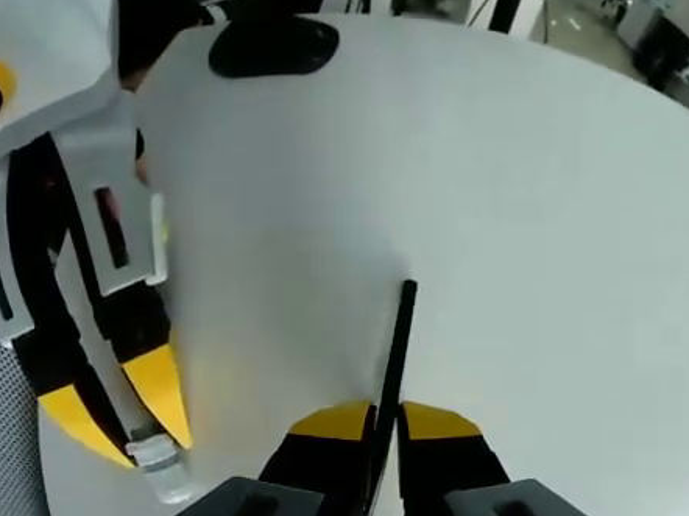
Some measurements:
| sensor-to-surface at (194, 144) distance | 181 millimeters |
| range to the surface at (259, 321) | 138 millimeters |
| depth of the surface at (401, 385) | 127 millimeters |
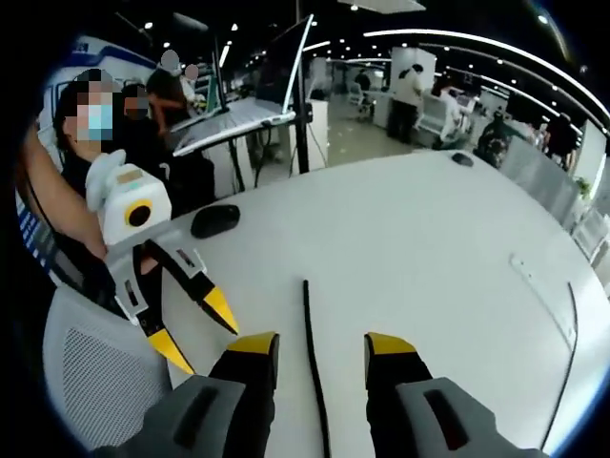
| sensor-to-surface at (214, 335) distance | 205 millimeters |
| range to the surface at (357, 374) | 174 millimeters |
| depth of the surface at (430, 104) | 1867 millimeters |
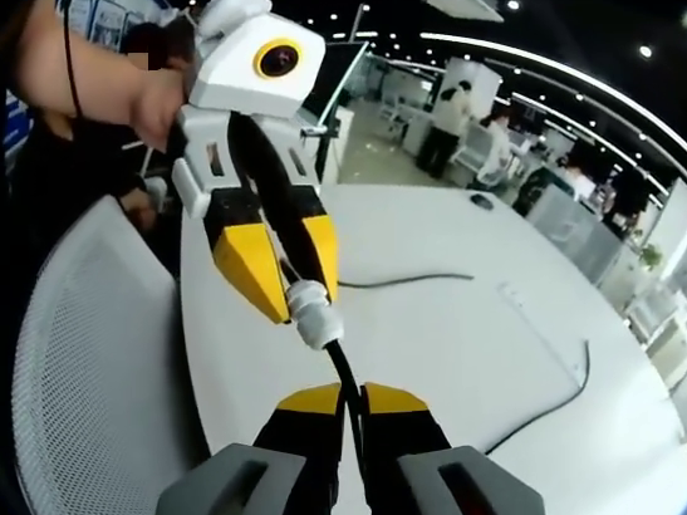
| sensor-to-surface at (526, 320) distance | 441 millimeters |
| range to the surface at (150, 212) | 654 millimeters |
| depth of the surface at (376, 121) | 4412 millimeters |
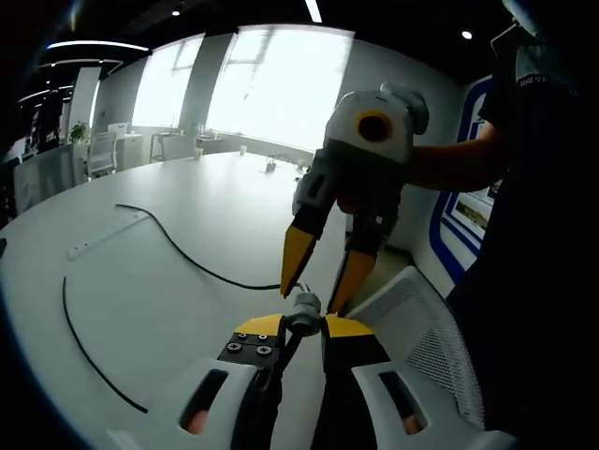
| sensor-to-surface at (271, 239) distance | 553 millimeters |
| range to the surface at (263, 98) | 2295 millimeters |
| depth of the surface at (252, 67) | 2128 millimeters |
